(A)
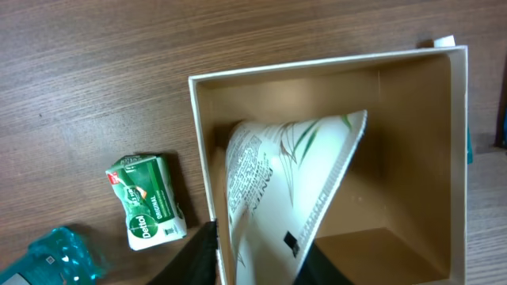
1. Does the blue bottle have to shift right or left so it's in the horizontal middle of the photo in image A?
Right
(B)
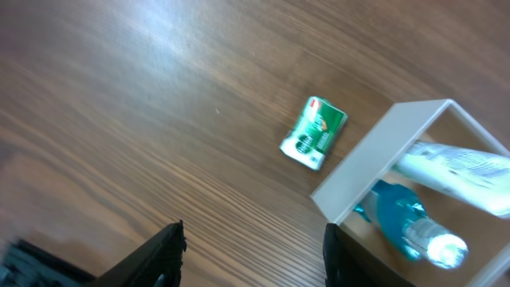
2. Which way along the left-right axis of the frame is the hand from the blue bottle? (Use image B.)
Left
